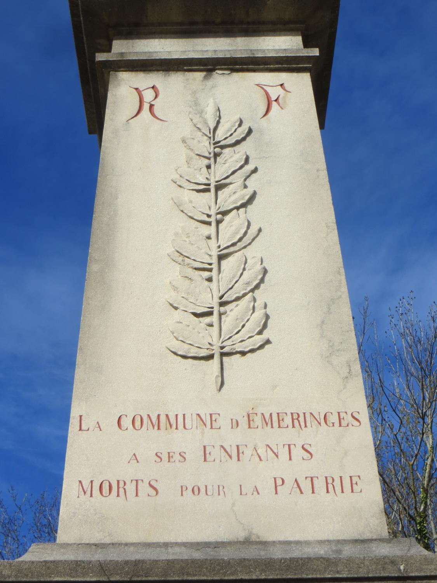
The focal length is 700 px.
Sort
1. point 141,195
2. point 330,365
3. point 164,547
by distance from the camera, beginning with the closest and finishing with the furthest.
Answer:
point 164,547 → point 330,365 → point 141,195

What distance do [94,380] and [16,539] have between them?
51.4 feet

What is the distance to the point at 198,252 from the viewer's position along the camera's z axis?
5797 mm

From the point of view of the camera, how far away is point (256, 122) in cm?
678

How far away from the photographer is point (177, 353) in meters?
5.24

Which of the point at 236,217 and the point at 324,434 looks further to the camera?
the point at 236,217

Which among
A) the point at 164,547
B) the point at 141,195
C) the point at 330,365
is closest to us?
the point at 164,547

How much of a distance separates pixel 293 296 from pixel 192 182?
1.49m

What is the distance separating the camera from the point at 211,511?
4.57m

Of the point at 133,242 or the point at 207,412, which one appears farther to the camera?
the point at 133,242

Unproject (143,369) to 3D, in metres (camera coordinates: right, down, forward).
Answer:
(-0.56, 0.58, 5.18)

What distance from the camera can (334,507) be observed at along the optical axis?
15.1 ft

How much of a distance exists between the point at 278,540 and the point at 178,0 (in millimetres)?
5622

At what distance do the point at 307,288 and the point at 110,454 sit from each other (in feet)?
6.64

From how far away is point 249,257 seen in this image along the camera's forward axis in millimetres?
5816

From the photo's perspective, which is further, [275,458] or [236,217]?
[236,217]

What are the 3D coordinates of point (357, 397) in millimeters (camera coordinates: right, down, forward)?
(1009, 768, 5074)

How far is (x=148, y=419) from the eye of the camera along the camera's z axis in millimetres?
4945

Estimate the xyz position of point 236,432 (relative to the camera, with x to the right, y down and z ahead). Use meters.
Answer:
(0.13, 0.99, 4.89)

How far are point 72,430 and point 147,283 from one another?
1361 millimetres

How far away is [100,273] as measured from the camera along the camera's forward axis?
18.7 ft

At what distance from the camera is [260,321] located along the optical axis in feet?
17.6

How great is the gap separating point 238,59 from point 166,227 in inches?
89.0
